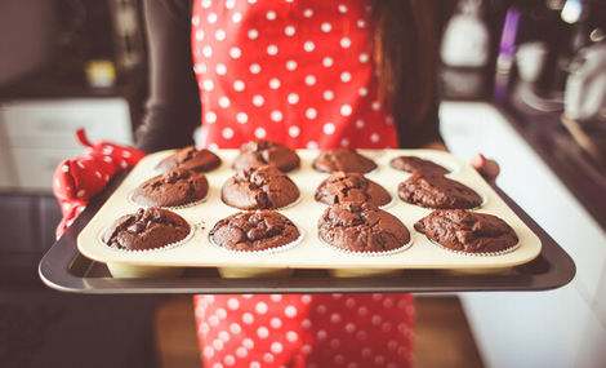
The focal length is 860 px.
* **camera-to-chocolate muffin located at x=467, y=231 distance:** 69.9 cm.
* **range to the red polka dot oven mitt located at x=88, y=174:** 76.5 cm.
* **range to the baking tray located at x=209, y=279:** 65.7 cm.
* **the chocolate muffin located at x=467, y=231 to the red polka dot oven mitt located at x=88, y=174 dist:** 33.3 cm.
* **the surface at x=181, y=242 z distance from camera:** 70.2 cm.
* **camera depth of the surface at x=147, y=169:** 83.7 cm.
* **camera depth of the surface at x=392, y=313:** 87.4 cm.
* **the surface at x=362, y=80 depth from viewpoint:** 87.7 cm.
